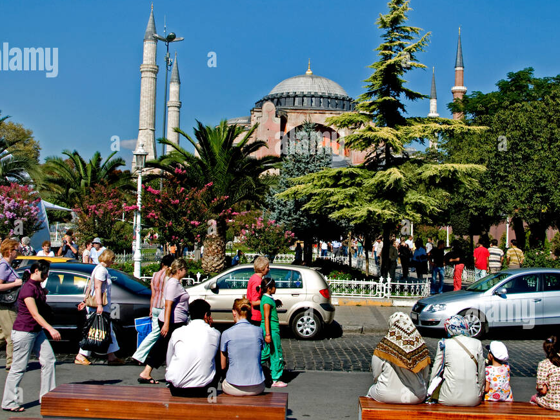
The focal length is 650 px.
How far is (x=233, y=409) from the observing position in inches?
203

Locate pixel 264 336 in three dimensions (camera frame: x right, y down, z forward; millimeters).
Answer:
(-192, 1571, 8156)

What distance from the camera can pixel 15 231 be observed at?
73.0ft

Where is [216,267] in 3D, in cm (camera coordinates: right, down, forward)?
(-207, 187, 2140)

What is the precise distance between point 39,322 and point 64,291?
420 centimetres

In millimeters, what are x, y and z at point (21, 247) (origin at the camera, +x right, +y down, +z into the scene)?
(-6671, 953, 17093)

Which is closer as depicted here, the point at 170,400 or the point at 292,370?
the point at 170,400

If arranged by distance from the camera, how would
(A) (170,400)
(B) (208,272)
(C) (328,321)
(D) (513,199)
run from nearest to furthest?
(A) (170,400) < (C) (328,321) < (B) (208,272) < (D) (513,199)

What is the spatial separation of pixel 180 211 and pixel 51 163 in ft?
80.7

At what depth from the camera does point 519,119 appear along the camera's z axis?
30323mm

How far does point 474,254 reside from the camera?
60.0ft

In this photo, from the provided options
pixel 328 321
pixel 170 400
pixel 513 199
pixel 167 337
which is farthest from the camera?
pixel 513 199

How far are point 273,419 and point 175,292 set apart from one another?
3.43 meters

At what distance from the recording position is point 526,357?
35.8 ft

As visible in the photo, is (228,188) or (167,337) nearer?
(167,337)

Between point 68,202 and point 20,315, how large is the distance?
123 feet

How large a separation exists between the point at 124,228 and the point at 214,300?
18.6 metres

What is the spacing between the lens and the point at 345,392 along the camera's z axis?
27.3 feet

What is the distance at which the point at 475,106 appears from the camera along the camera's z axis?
4804cm

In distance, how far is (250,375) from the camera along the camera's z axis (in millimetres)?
6252

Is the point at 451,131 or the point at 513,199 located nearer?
the point at 451,131

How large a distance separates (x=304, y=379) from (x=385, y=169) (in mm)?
11240

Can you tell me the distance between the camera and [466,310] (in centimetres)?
1228
